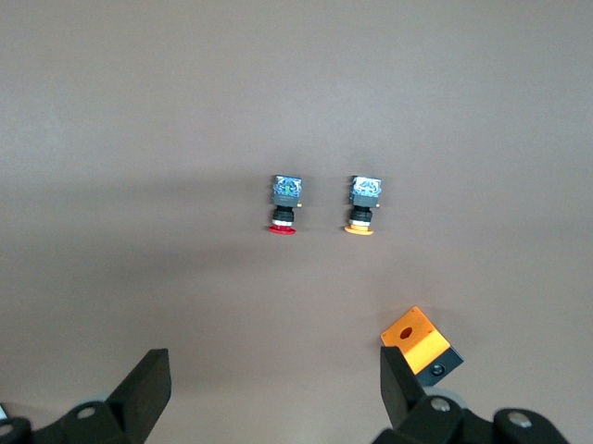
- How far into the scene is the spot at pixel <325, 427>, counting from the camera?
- 576 millimeters.
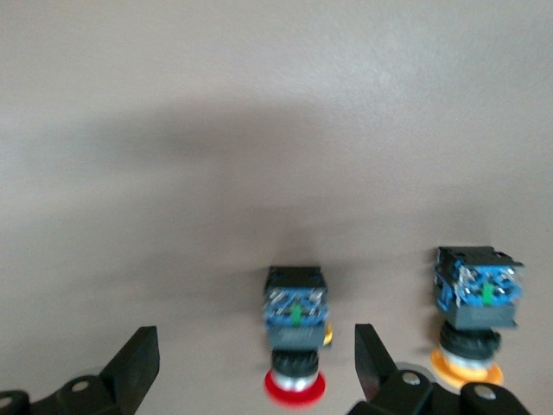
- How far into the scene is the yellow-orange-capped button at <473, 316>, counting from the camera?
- 179 millimeters.
